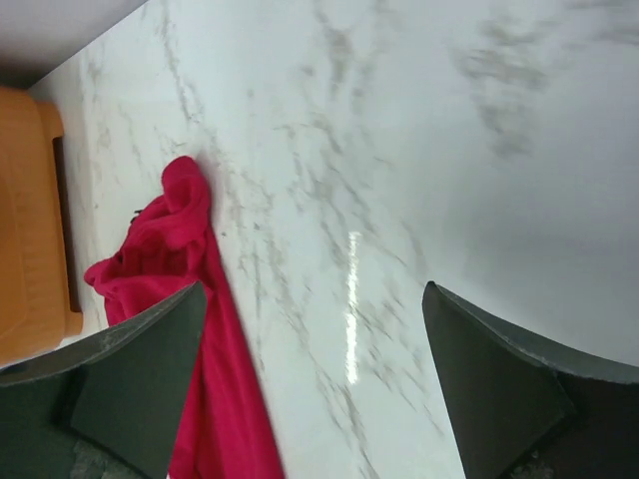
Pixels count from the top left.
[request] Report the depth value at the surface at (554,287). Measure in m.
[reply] Maybe 0.138 metres.
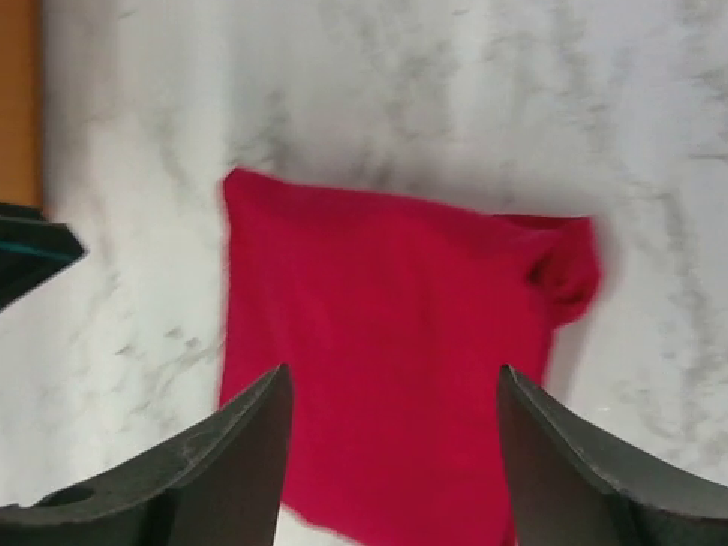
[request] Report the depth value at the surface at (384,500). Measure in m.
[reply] Maybe 0.297 metres.
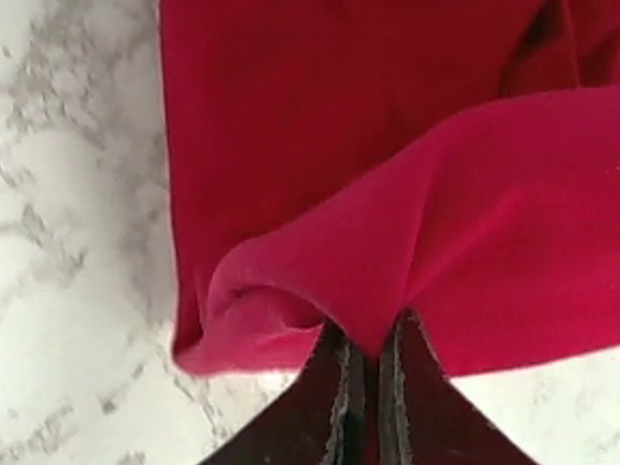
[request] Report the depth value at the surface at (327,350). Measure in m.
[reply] Maybe 0.119 metres.
